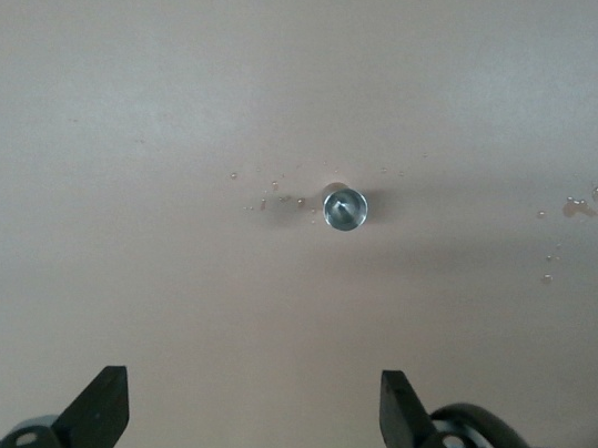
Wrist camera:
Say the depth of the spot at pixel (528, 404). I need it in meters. Approximately 0.650 meters.
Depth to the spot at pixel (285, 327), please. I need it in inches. It's about 24.6 inches away.
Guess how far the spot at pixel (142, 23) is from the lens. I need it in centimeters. It's about 54.7 centimeters away.
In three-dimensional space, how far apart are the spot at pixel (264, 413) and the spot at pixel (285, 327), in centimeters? Estimated: 14.4 centimeters.
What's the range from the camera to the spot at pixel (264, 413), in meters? Around 0.650 meters.
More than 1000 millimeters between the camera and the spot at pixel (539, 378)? No
